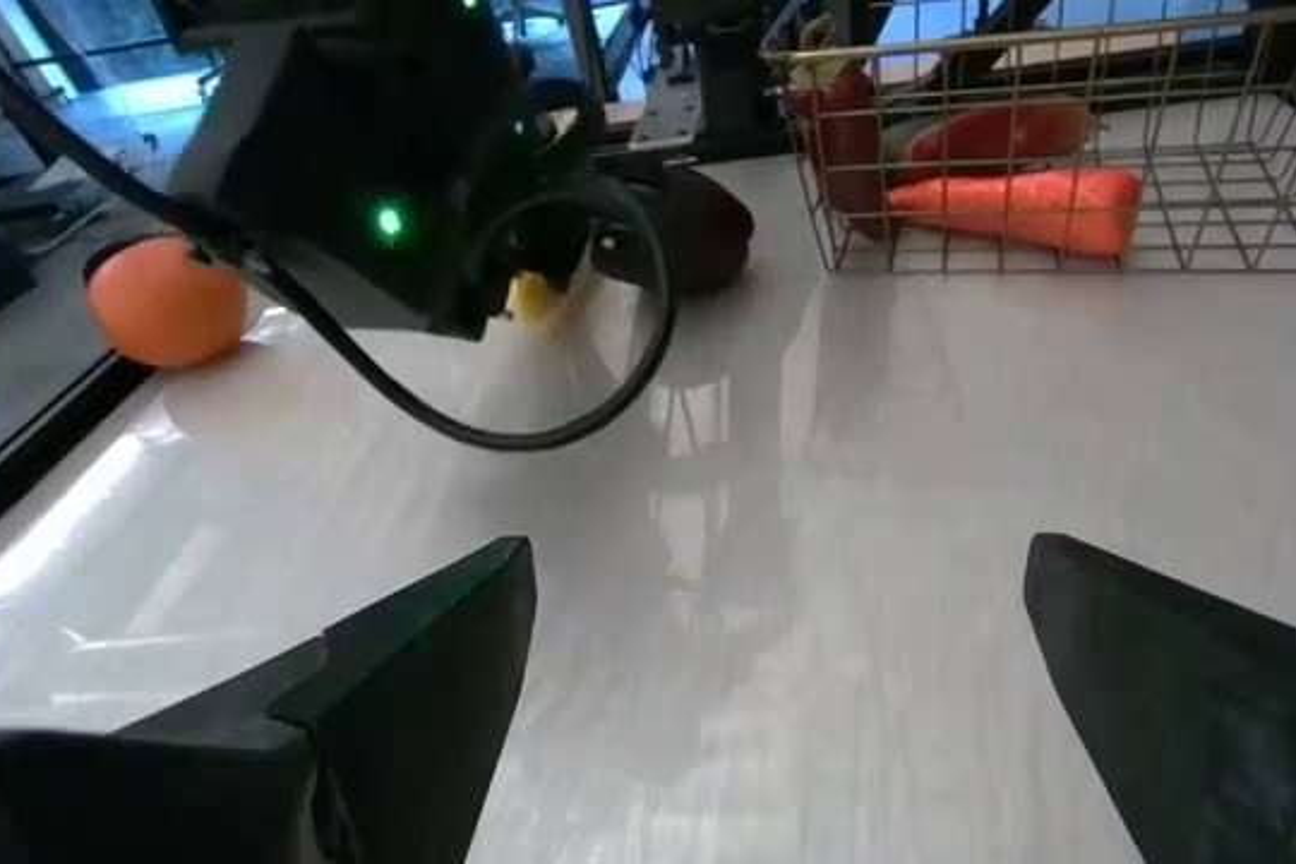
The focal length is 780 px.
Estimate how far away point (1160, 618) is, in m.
0.078
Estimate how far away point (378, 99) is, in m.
0.224
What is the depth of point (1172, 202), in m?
0.423
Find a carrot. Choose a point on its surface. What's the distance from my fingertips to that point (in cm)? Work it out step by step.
Where the fingertips would meet: pixel (780, 575), depth ≈ 11.0 cm
Carrot: pixel (1066, 207), depth ≈ 37.5 cm
Forward = object depth − fingertip depth = 37.5 − 11.0 = 26.5 cm
Right of the fingertips ≈ 16.4 cm
Down from the fingertips ≈ -13.2 cm
Straight-line distance = √(forward² + right² + down²) = √(26.5² + 16.4² + (-13.2)²) = 33.8 cm
